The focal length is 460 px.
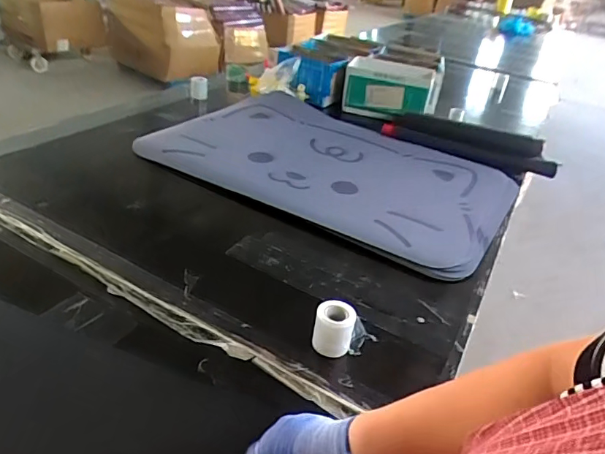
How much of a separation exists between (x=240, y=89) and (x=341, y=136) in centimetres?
76.9

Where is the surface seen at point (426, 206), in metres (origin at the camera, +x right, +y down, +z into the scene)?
(0.296, -0.049, 1.096)

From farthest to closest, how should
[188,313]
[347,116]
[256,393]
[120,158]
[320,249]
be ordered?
[347,116], [120,158], [320,249], [188,313], [256,393]

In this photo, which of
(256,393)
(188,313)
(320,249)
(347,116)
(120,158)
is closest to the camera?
(256,393)

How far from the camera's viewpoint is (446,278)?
0.915 m

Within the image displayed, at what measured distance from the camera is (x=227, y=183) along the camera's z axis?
3.847 ft

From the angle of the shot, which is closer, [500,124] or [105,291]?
[105,291]

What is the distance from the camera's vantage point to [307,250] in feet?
3.146

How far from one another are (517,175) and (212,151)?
891 mm

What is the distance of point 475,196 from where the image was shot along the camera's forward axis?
3.905 feet

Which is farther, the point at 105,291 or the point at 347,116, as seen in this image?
the point at 347,116

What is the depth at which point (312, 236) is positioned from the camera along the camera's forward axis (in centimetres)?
100.3

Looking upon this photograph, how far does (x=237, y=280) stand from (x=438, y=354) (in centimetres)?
36.7

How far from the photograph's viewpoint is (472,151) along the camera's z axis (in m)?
1.452

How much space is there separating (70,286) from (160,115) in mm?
947

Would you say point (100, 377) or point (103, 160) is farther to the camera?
point (103, 160)

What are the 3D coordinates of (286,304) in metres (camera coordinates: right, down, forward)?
(-0.029, 0.139, 0.821)

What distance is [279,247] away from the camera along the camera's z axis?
949 mm

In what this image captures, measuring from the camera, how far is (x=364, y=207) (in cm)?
110.0

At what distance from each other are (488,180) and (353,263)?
0.593 metres

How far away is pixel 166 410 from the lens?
2.124 ft

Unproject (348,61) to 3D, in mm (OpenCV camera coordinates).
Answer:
(189, -674, 1865)

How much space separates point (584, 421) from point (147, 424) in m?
0.583
